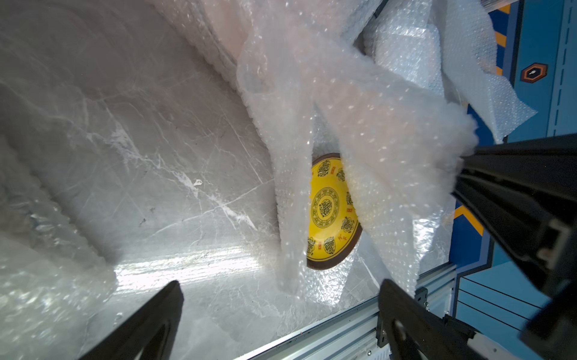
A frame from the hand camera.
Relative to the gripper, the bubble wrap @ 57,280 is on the left.
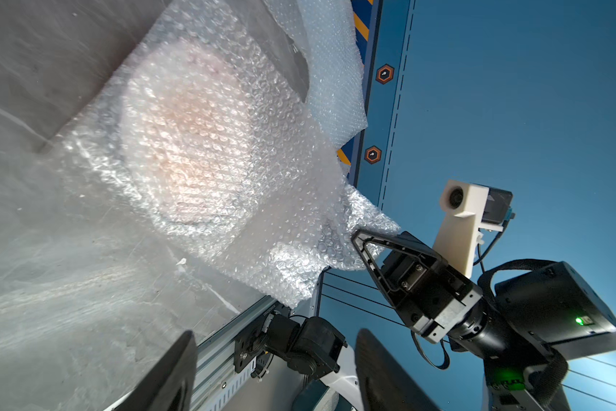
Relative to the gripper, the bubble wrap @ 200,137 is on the left.
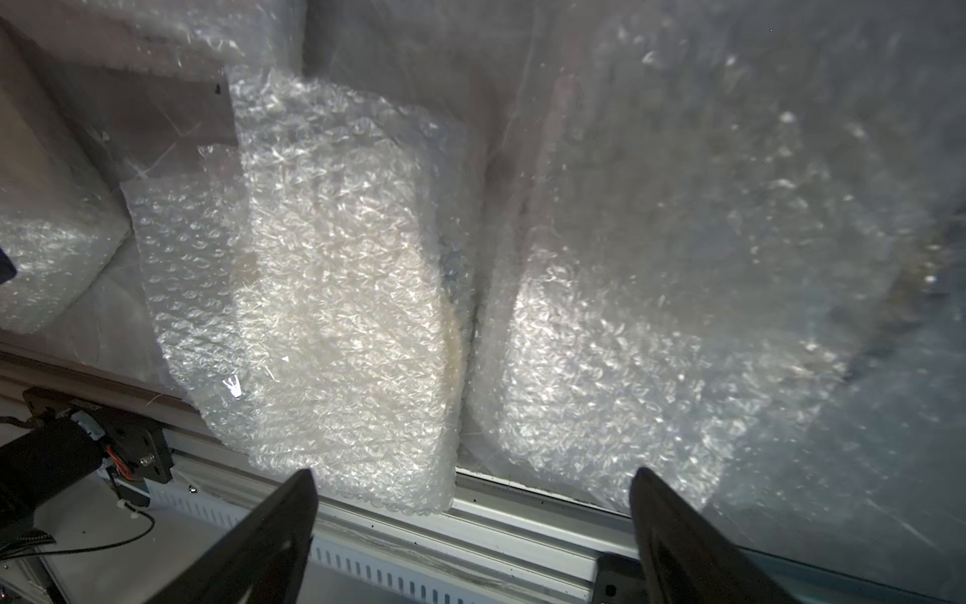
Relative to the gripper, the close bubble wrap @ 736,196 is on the right.
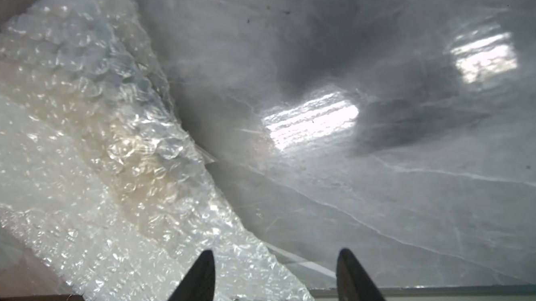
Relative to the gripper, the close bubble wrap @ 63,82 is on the left.
